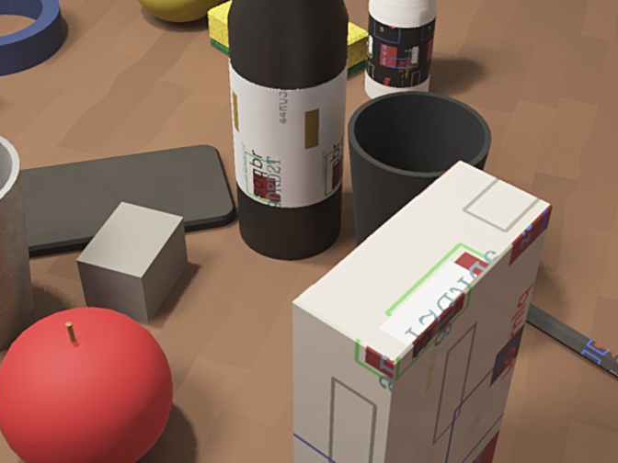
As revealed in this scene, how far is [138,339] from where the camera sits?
1.352 ft

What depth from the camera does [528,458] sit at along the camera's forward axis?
1.442ft

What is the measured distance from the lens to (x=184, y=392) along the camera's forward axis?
468mm

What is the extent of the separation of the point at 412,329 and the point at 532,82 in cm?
43.9

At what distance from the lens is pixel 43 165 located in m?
0.599

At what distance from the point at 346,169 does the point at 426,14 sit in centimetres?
11.4

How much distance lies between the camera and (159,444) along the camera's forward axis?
1.462ft

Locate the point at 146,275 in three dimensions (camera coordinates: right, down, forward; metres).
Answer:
(-0.082, 0.022, 0.485)

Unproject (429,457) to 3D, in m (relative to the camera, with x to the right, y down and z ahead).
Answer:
(0.044, 0.081, 0.340)

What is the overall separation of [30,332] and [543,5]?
1.689ft

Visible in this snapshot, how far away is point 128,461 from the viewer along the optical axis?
40.9cm

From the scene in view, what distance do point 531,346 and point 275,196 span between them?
156mm

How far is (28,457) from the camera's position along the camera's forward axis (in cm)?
40.0

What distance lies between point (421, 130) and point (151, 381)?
19.0cm

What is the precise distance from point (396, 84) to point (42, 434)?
35.2 centimetres

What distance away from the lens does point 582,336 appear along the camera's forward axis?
0.483 metres

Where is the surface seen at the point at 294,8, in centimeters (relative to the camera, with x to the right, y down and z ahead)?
(-0.7, -10.3, 43.8)

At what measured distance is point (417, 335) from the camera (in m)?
0.276
